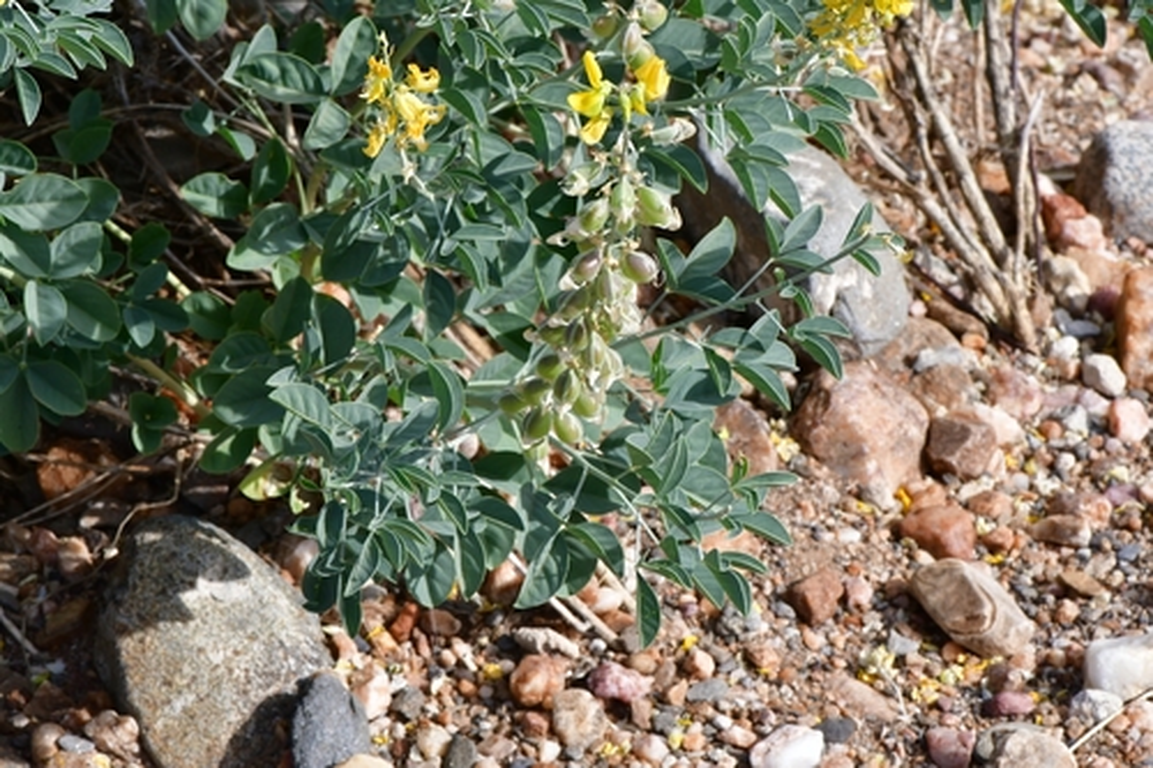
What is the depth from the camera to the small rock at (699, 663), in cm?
288.0
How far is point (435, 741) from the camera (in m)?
2.729
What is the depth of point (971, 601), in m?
2.928
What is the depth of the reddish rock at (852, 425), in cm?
331.4
